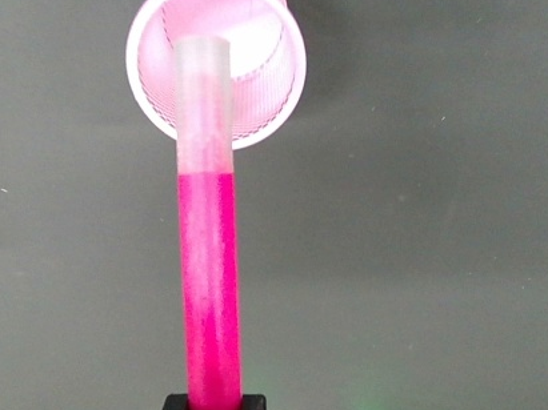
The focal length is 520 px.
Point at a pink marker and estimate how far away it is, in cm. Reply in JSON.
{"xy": [206, 153], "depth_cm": 13.6}
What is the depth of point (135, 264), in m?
0.468
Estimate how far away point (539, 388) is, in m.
0.578
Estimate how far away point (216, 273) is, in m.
0.138
